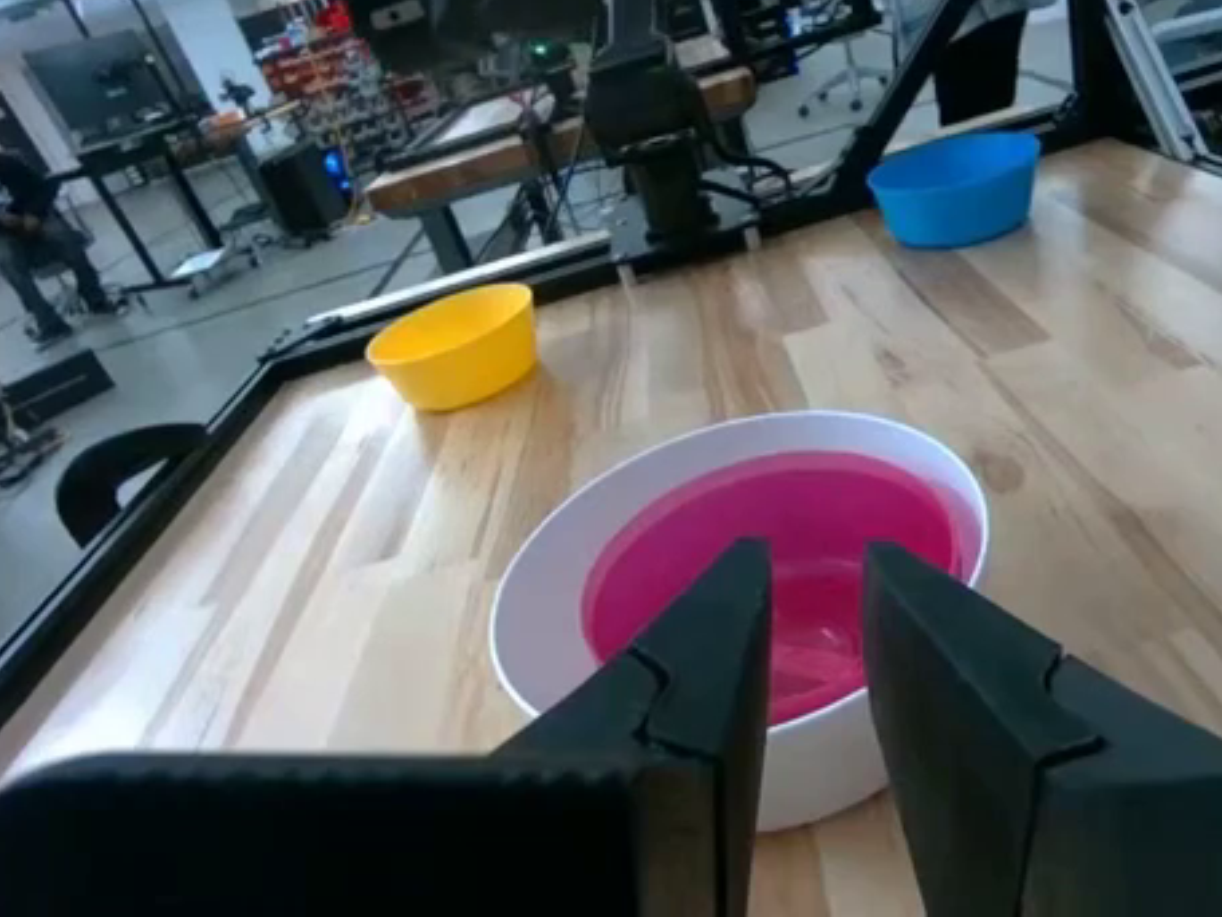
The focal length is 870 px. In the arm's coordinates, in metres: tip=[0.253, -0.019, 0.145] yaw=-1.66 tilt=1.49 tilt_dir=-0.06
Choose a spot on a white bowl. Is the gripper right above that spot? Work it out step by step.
White bowl: at (826, 773)
Going straight down, the gripper lands: below the picture
Error right in the picture ≈ -0.016 m
Error up in the picture ≈ 0.077 m
Picture right, in the arm's axes = (cos(yaw), sin(yaw)) = (cos(-1.66), sin(-1.66)) = (-0.089, -0.996)
Picture up, in the arm's axes = (-sin(yaw), cos(yaw)) = (0.996, -0.089)
Move = error right × picture right + error up × picture up = -0.016 × (-0.089, -0.996) + 0.077 × (0.996, -0.089) = (0.078, 0.009) m
New position = tip + move = (0.253, -0.019) + (0.078, 0.009) = (0.331, -0.010) m
Length of the move = √(0.078² + 0.009²) = 0.079 m
Lined up (within 0.02 m)? 0.079 ≥ 0.02, so no
